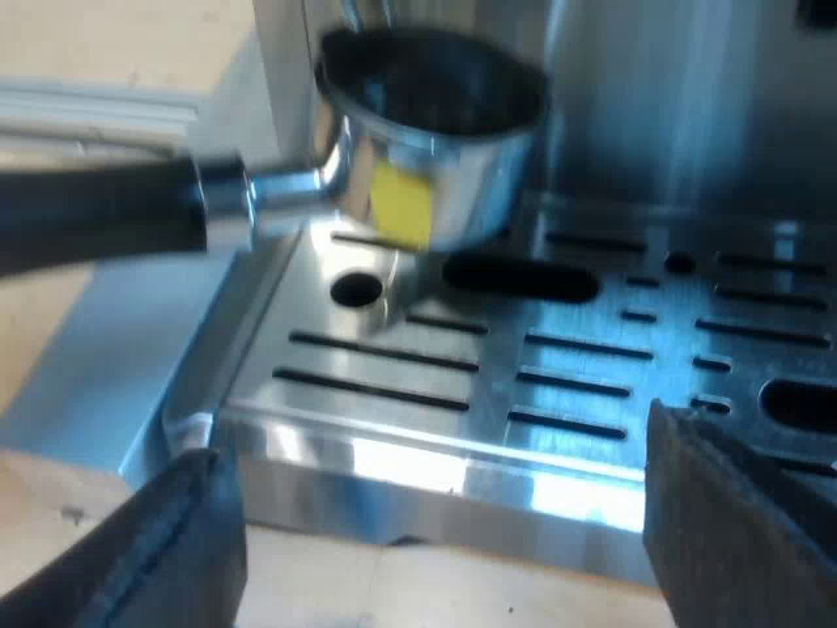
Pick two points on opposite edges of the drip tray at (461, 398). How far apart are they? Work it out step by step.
True size ~ 13.4 cm
Edges: (516, 555), (554, 198)
Size in pixels = sqrt((554 - 516)**2 + (555 - 198)**2) = 359 px
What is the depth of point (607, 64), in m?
0.261
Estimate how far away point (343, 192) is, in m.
0.233
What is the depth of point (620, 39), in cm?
25.4
